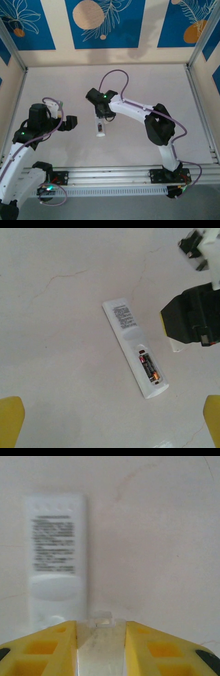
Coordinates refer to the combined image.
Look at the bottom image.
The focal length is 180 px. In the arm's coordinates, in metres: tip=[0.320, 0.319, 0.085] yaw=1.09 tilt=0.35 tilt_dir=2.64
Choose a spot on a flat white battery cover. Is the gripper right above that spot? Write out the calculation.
Flat white battery cover: pixel (100, 646)
Where the gripper would land: (101, 630)
Gap right in the image ≈ -0.001 m
Gap up in the image ≈ -0.005 m
Image right, in the arm's axes = (cos(yaw), sin(yaw)) = (cos(1.09), sin(1.09)) = (0.462, 0.887)
Image up, in the arm's axes = (-sin(yaw), cos(yaw)) = (-0.887, 0.462)
Move = gap right * image right + gap up * image up = -0.001 * (0.462, 0.887) + (-0.005) * (-0.887, 0.462) = (0.004, -0.003) m
Target = tip + move = (0.320, 0.319) + (0.004, -0.003) = (0.324, 0.316) m
Length of the move = sqrt(0.004^2 + (-0.003)^2) = 0.005 m
Lined up (within 0.02 m)? 0.005 < 0.02, so yes
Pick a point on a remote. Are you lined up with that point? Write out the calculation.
Remote: pixel (57, 566)
Where the gripper would land: (101, 630)
Gap right in the image ≈ -0.034 m
Gap up in the image ≈ 0.028 m
Image right, in the arm's axes = (cos(yaw), sin(yaw)) = (cos(1.09), sin(1.09)) = (0.462, 0.887)
Image up, in the arm's axes = (-sin(yaw), cos(yaw)) = (-0.887, 0.462)
Move = gap right * image right + gap up * image up = -0.034 * (0.462, 0.887) + 0.028 * (-0.887, 0.462) = (-0.041, -0.017) m
Target = tip + move = (0.320, 0.319) + (-0.041, -0.017) = (0.279, 0.302) m
Length of the move = sqrt((-0.041)^2 + (-0.017)^2) = 0.044 m
Lined up (within 0.02 m)? 0.044 >= 0.02, so no
